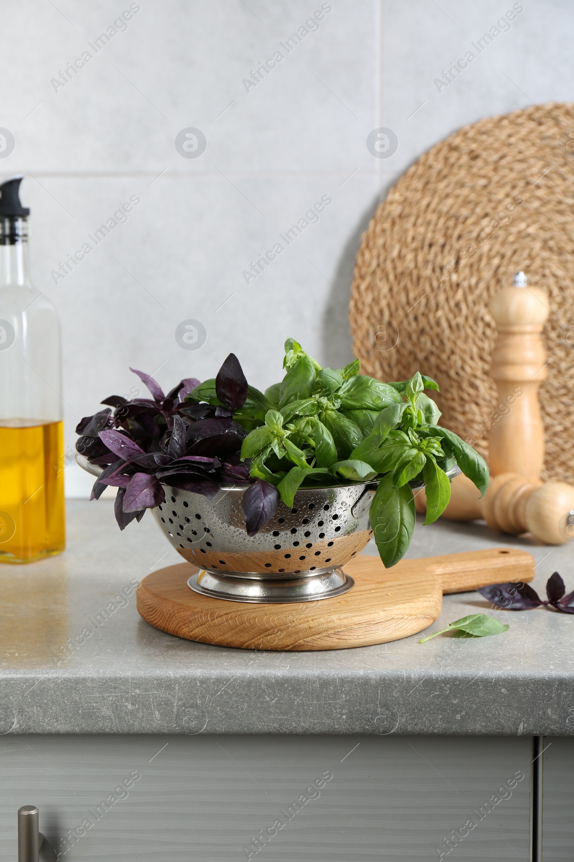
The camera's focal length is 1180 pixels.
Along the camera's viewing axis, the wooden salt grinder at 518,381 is 1029 millimetres out.
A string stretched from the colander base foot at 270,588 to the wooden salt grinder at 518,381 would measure 381 millimetres.
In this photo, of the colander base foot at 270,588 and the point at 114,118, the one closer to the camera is the colander base foot at 270,588.
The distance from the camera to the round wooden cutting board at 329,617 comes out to 720 millimetres.
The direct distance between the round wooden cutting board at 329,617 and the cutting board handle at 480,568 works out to 160 millimetres.
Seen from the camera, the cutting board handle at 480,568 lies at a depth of 834 millimetres.
